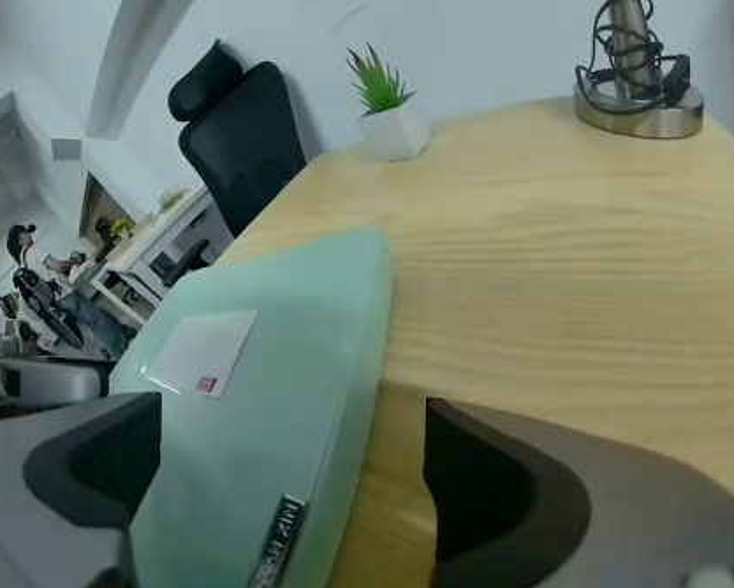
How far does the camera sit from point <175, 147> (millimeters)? About 992 mm.
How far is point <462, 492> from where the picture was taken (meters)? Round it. About 0.07 m.
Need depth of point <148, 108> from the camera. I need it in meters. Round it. About 0.81 m.
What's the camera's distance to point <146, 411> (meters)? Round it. About 0.06 m.
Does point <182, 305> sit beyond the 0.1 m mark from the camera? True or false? True.
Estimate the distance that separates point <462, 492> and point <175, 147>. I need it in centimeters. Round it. About 156 cm.
